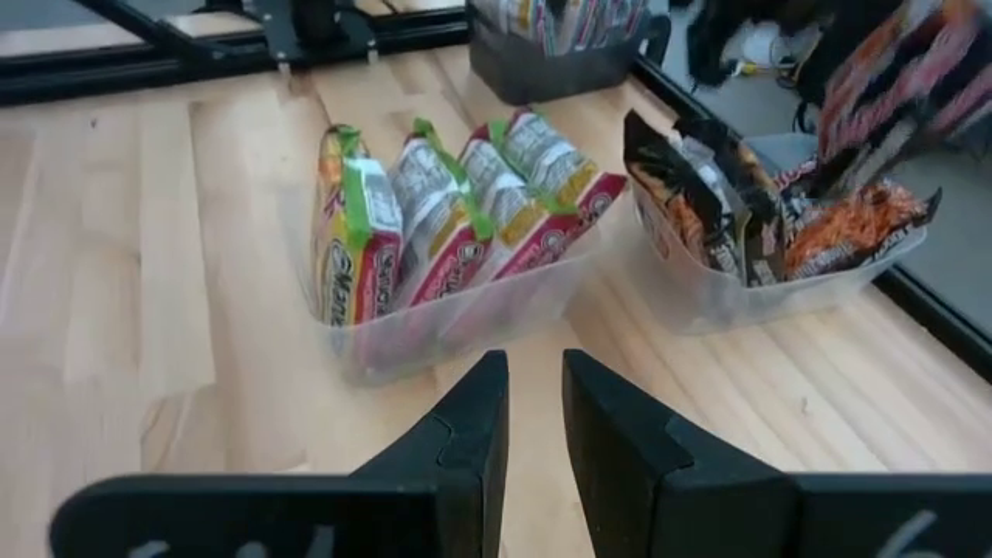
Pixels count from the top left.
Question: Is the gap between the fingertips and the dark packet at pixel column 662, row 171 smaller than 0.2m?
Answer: no

